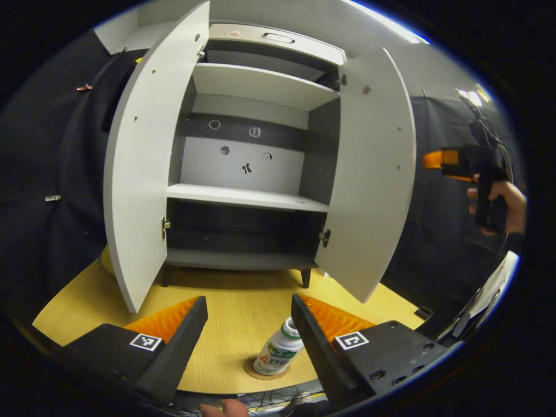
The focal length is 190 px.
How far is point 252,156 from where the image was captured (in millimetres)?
719

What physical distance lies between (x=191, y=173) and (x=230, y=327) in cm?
62.2

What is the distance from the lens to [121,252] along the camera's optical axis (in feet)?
0.581

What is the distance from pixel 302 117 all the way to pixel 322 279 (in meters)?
0.789

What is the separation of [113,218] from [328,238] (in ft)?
1.706

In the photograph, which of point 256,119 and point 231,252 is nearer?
point 231,252

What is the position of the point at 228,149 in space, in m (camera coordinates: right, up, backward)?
(-0.189, 0.267, -0.682)

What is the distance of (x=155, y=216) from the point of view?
0.325m

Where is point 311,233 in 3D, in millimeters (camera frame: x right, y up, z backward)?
(116, -97, -625)

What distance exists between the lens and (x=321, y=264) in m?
0.541

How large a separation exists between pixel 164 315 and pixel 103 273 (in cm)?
58.7

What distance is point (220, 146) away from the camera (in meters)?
0.667

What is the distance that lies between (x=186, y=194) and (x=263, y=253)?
32.6 cm

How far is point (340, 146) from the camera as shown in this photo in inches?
20.23

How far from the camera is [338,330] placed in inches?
3.32

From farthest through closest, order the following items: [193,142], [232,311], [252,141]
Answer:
[252,141] → [193,142] → [232,311]

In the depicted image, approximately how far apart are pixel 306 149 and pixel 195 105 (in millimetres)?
517

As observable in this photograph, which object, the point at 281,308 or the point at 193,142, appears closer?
the point at 281,308

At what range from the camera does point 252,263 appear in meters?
0.514

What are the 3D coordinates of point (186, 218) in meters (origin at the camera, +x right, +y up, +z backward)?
(-0.355, -0.045, -0.656)

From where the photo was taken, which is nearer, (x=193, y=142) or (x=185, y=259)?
(x=185, y=259)

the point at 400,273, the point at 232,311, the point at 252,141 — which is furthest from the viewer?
the point at 400,273

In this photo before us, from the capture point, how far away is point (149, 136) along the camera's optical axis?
0.232m
